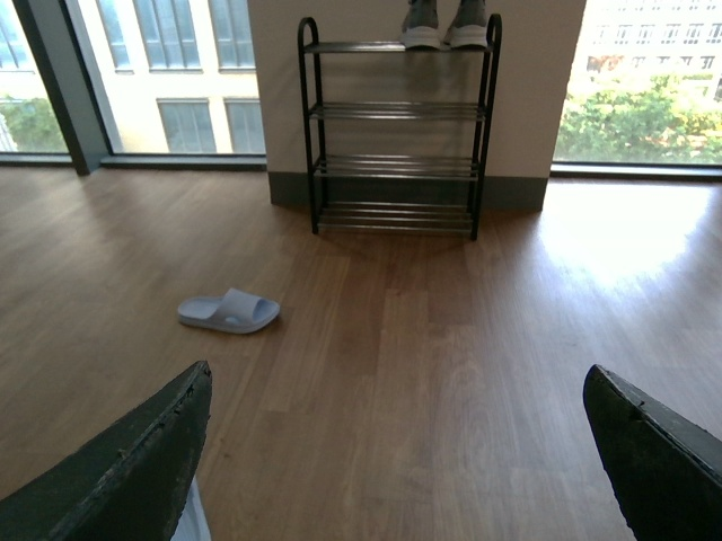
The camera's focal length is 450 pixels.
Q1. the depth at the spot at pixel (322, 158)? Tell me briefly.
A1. The camera is 1381 millimetres from the spot at pixel (322, 158).

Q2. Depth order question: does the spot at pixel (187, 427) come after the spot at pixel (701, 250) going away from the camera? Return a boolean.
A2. false

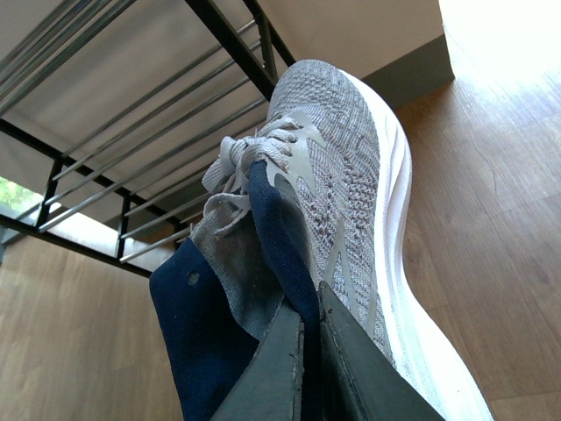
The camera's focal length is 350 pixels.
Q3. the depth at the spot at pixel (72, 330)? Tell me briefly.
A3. The camera is 1030 millimetres from the spot at pixel (72, 330).

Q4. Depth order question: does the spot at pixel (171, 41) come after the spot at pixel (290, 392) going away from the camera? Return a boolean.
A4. true

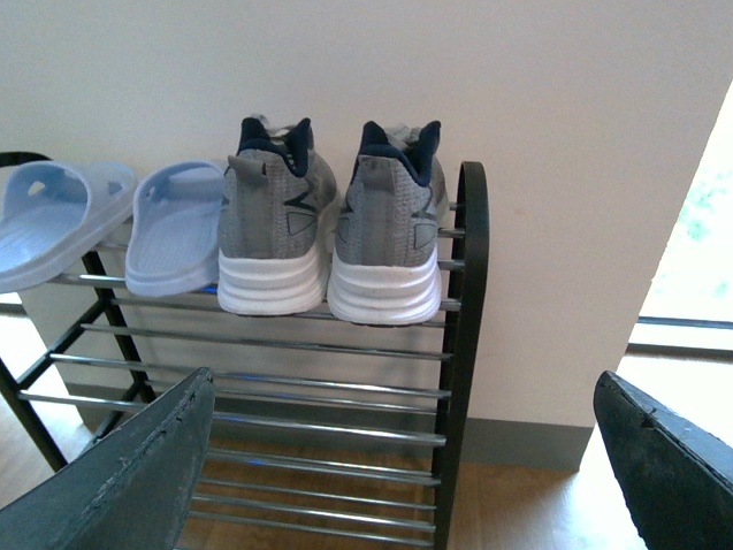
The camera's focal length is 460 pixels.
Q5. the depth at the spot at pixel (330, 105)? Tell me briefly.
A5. The camera is 478 millimetres from the spot at pixel (330, 105).

